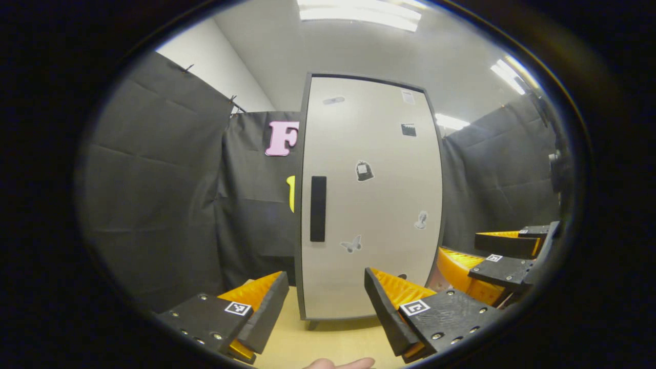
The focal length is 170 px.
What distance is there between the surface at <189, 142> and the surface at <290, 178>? Estimated: 28.1 in.
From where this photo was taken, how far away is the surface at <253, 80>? The depth is 72.6 in.
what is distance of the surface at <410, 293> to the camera Depth: 3.2 in.
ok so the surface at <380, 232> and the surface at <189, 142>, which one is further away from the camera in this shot The surface at <189, 142>, I'd say.
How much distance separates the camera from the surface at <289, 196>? 40.8 in from the camera.
